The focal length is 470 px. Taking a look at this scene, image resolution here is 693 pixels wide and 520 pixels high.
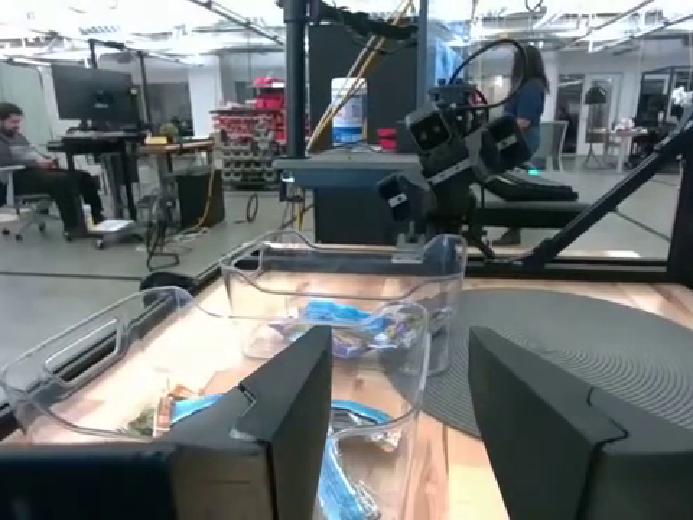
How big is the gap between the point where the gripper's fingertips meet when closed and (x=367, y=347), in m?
0.324

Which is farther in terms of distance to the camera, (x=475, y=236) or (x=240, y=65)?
(x=240, y=65)

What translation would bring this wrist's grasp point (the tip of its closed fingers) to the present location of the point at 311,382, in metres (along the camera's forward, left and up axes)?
(-0.030, 0.019, -0.001)

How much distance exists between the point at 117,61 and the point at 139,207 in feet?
5.348

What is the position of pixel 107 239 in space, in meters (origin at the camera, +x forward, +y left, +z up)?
(3.172, 1.606, 0.140)

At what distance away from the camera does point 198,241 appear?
9.509 feet

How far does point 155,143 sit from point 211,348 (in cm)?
304.6

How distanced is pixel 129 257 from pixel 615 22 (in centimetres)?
379.2

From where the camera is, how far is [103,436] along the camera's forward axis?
0.328 metres

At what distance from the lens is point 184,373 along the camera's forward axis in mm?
401

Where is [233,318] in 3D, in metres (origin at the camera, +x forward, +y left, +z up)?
(0.492, 0.118, -0.061)

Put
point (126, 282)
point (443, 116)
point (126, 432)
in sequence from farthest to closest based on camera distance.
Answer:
point (126, 282), point (443, 116), point (126, 432)

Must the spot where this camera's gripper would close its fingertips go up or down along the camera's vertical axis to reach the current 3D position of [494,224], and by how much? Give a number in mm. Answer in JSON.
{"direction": "up", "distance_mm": 79}

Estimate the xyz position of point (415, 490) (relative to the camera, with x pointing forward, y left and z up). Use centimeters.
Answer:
(27.5, -4.1, -13.7)

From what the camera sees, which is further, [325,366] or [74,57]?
[74,57]

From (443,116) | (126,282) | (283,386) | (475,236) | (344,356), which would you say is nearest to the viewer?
(283,386)

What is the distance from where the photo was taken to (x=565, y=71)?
3.551 metres

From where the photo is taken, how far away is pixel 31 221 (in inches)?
138.49

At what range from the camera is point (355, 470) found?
0.294m

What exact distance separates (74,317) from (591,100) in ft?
12.204

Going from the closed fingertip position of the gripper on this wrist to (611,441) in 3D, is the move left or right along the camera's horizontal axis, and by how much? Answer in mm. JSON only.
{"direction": "right", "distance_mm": 20}

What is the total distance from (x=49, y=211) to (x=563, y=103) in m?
3.998

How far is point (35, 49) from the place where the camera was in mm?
4039

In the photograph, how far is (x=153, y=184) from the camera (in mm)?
3310

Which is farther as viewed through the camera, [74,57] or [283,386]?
[74,57]

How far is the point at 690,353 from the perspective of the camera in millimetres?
425

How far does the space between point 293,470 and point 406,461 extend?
0.253 meters
